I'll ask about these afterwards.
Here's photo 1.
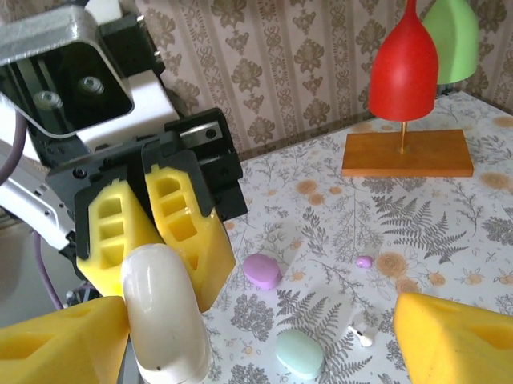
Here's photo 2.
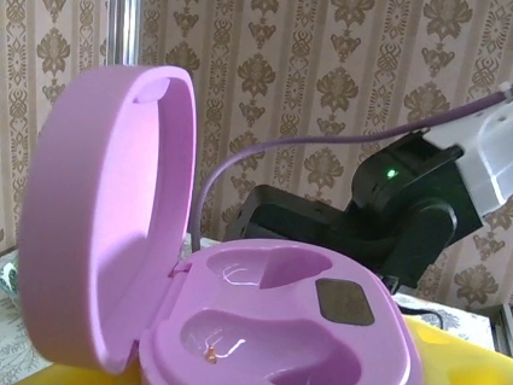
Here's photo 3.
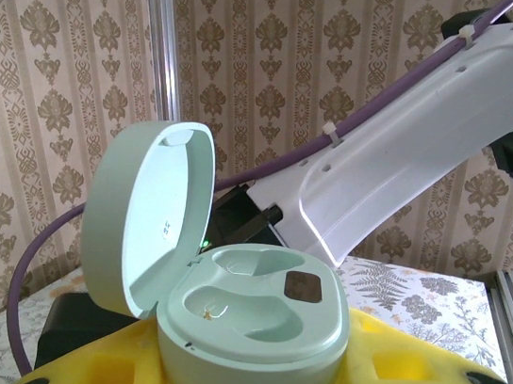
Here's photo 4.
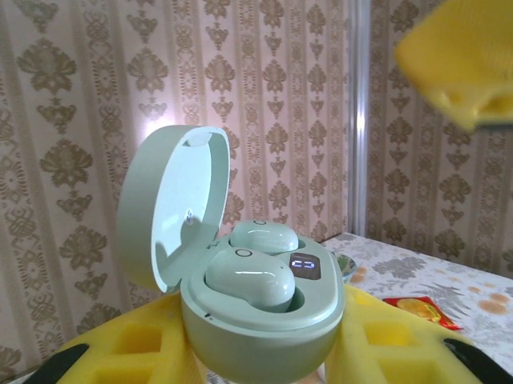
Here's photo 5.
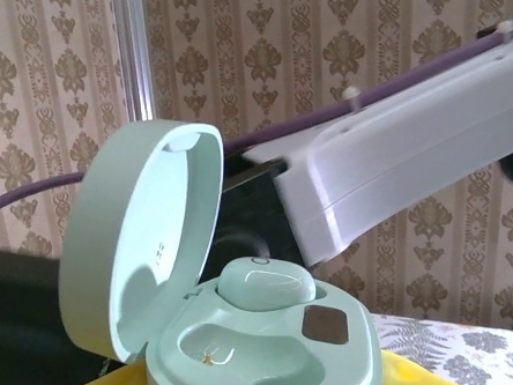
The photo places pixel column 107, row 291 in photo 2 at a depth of 7 cm.
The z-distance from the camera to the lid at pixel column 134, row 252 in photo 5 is 8 cm.
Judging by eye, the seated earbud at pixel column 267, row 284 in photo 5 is 9 cm from the camera.
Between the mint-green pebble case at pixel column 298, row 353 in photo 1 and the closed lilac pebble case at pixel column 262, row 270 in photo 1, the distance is 12 cm.
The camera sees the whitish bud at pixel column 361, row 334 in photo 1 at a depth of 36 cm.
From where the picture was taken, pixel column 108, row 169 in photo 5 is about 6 cm away.
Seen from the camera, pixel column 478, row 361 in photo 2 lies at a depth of 7 cm.
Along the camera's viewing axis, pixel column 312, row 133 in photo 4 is 79 cm out.
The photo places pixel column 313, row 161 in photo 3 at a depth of 21 cm.
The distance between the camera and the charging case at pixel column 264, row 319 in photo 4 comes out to 6 cm.
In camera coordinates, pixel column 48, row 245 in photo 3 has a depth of 65 cm.
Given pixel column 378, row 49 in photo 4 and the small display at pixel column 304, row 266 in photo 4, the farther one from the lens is pixel column 378, row 49 in photo 4.
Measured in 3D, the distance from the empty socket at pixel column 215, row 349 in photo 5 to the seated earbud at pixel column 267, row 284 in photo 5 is 2 cm.
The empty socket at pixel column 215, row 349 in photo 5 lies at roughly 7 cm from the camera.
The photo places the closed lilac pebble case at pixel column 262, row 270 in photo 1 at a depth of 45 cm.
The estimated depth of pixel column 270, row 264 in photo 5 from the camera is 10 cm.
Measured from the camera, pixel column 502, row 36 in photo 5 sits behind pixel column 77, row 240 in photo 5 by 19 cm.
